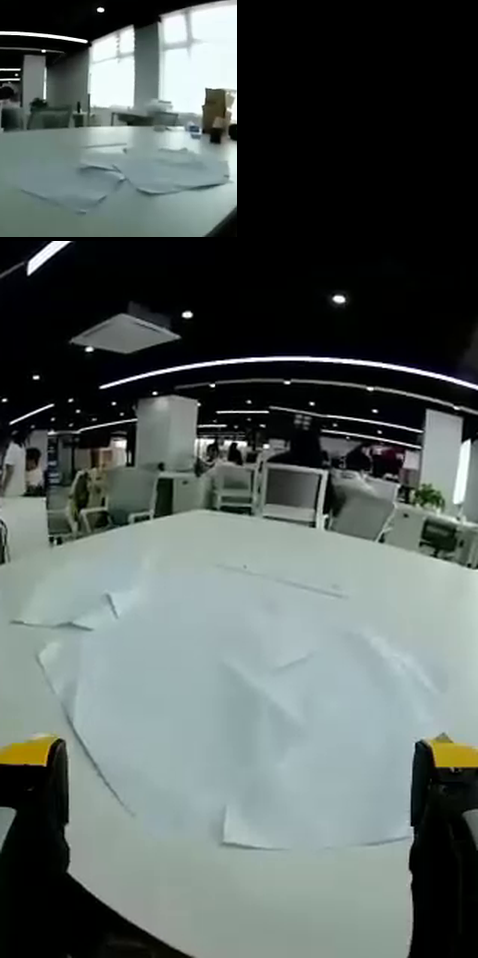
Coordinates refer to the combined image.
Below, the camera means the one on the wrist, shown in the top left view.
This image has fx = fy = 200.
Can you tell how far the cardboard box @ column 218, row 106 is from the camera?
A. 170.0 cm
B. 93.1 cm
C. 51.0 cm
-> A
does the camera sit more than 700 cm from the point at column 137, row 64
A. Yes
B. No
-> B
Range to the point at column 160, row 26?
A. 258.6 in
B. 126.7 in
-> B
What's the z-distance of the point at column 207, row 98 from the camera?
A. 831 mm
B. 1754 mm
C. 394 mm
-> B
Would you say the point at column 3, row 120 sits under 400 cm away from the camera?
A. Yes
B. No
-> A
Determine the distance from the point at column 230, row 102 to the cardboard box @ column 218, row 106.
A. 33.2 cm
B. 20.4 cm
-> B
